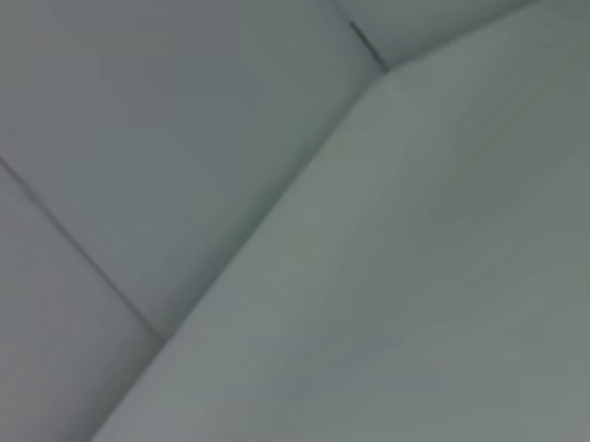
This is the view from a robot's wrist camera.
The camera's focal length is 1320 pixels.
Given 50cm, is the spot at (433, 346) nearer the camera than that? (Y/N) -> N.
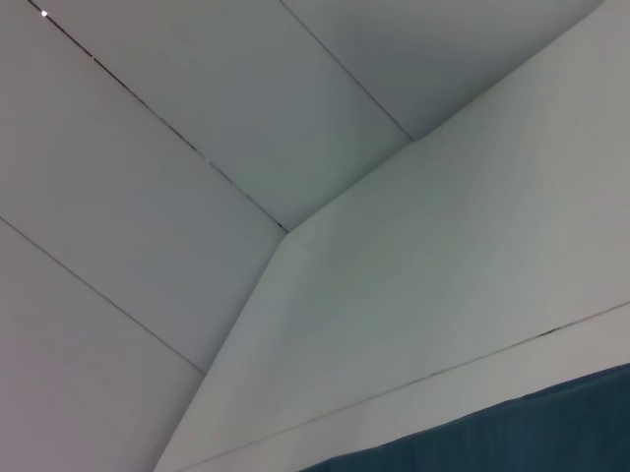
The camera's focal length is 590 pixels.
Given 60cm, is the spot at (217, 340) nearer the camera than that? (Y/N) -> N.
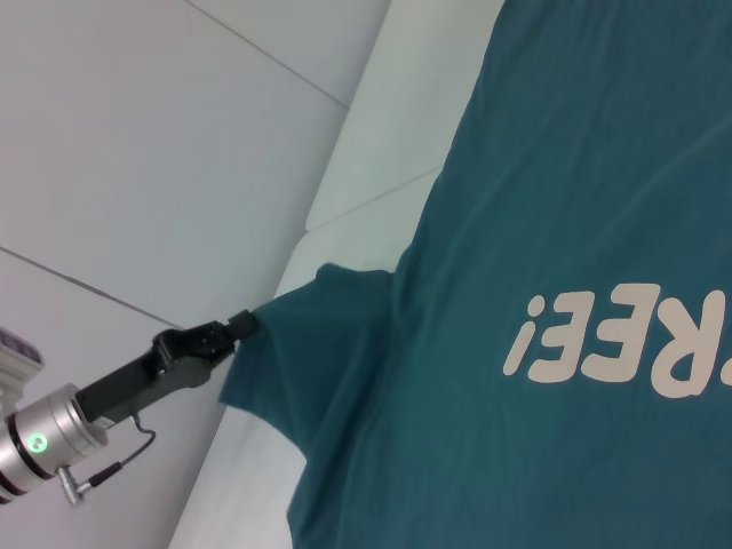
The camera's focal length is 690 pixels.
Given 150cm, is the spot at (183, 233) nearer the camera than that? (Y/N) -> Y.
